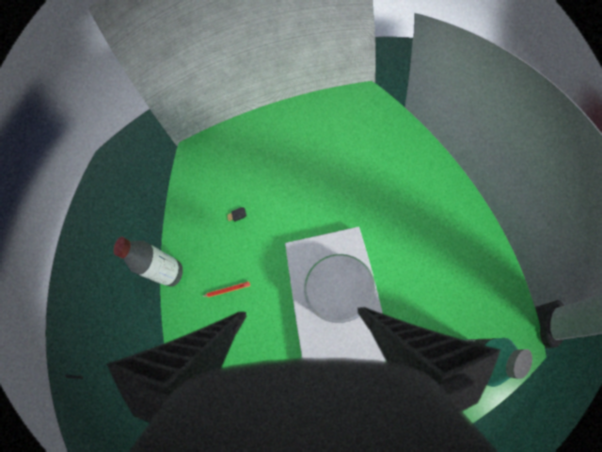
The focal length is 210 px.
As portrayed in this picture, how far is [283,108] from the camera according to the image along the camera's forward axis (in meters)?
0.523

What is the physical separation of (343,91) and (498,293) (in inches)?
24.19

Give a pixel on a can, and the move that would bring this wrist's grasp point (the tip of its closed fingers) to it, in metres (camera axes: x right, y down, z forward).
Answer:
[339,288], offset (0.043, 0.012, 0.098)

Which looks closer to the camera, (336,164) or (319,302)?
(319,302)

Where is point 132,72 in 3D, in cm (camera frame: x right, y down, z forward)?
(-43.7, -39.6, 31.6)

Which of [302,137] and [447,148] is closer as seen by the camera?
[302,137]

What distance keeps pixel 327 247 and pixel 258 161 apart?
0.833ft

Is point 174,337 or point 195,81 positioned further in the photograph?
point 195,81

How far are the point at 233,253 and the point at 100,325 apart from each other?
2100mm

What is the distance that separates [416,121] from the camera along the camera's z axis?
42.0 cm

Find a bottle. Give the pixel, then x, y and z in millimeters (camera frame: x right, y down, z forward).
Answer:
[503, 347], at (209, 124, 118)

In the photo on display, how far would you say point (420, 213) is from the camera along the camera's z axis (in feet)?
1.031

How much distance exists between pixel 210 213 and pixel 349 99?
0.462m

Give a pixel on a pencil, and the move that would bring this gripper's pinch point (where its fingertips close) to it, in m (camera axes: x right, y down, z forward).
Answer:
(228, 289), offset (-0.115, 0.039, 0.171)

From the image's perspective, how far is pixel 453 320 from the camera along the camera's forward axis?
228mm

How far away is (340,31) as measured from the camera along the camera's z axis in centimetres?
38.8

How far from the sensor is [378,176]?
36.2 centimetres

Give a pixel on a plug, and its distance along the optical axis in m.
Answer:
(237,215), 0.366 m

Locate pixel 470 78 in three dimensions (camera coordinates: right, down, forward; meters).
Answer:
(0.431, -0.374, 0.317)

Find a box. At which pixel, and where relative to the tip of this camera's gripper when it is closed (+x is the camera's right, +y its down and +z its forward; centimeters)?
[315, 329], offset (1.8, 7.1, 11.2)

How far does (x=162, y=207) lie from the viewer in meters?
1.591

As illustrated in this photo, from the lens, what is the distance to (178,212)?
414 millimetres
